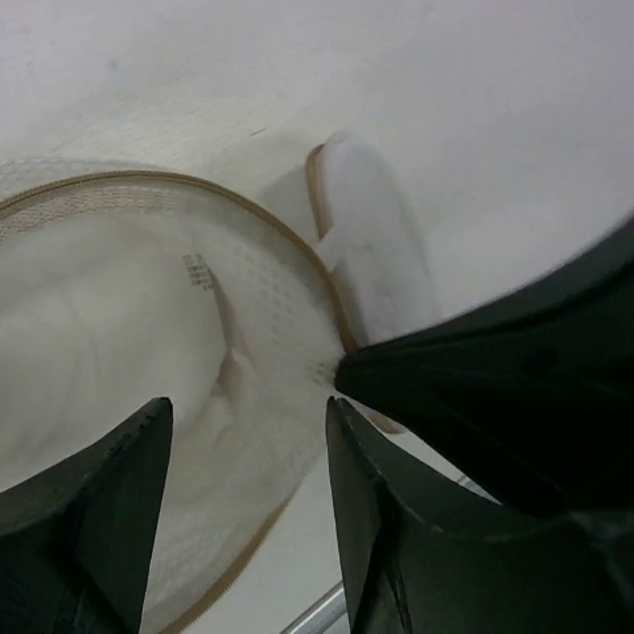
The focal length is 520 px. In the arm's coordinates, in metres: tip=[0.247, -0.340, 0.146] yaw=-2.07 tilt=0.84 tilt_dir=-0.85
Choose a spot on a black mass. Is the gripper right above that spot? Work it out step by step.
Black mass: pixel (540, 383)
Spot straight below the gripper: (171, 351)
Offset right in the picture ≈ 0.050 m
Offset up in the picture ≈ 0.013 m, after correcting for the viewing angle (in raw pixels, the point is below the landing spot)
Picture right, in the arm's axes = (cos(yaw), sin(yaw)) = (cos(-2.07), sin(-2.07)) = (-0.479, -0.878)
Picture up, in the arm's axes = (-sin(yaw), cos(yaw)) = (0.878, -0.479)
Move = offset right · picture right + offset up · picture up = 0.050 · (-0.479, -0.878) + 0.013 · (0.878, -0.479) = (-0.013, -0.050) m
Goal = tip + move = (0.247, -0.340) + (-0.013, -0.050) = (0.234, -0.390) m
Length of the move = √((-0.013)² + (-0.050)²) = 0.052 m
Lined up (within 0.02 m)? 0.052 ≥ 0.02, so no
